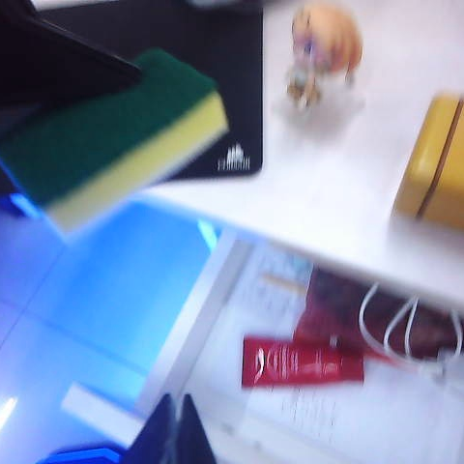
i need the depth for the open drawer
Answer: Maybe 45.0 cm.
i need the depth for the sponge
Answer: Maybe 20.5 cm.
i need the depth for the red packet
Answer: Maybe 44.4 cm.
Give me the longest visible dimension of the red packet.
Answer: About 12.0 cm, I think.
